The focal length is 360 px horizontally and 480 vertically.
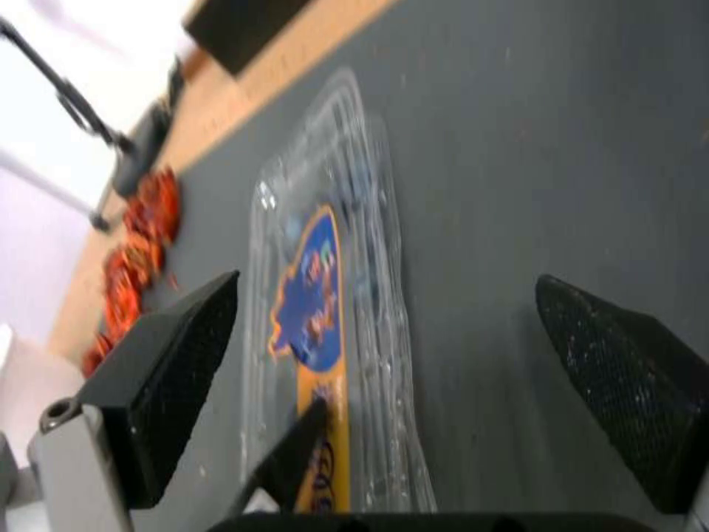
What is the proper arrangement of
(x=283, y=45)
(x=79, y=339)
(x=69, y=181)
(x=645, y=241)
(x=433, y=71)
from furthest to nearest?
(x=69, y=181) → (x=79, y=339) → (x=283, y=45) → (x=433, y=71) → (x=645, y=241)

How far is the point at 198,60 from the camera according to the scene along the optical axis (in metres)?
0.611

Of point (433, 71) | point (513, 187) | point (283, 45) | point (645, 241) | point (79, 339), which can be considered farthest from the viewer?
point (79, 339)

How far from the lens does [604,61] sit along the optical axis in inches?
6.51

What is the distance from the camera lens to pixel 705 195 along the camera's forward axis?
12.6 centimetres

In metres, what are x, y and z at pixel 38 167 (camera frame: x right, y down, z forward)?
(-0.869, -0.214, 0.977)

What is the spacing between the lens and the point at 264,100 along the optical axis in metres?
0.401

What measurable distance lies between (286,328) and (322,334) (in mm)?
37

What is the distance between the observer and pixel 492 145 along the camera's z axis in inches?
7.47

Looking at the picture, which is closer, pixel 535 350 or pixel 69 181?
pixel 535 350

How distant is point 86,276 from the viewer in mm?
655

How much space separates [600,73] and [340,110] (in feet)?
0.598

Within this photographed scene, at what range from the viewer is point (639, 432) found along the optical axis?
0.254ft

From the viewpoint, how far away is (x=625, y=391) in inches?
3.19

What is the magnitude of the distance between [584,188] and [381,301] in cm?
10.6

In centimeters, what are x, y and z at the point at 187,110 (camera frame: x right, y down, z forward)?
(-27.6, -19.9, 58.9)

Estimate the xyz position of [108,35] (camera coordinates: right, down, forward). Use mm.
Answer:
(-456, -328, 657)

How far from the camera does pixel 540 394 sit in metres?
0.140

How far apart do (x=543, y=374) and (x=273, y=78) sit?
0.369m

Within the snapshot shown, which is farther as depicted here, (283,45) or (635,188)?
(283,45)

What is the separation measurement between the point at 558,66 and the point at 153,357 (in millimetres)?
202

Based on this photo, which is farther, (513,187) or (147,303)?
(147,303)

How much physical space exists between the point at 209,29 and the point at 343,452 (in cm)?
41.3
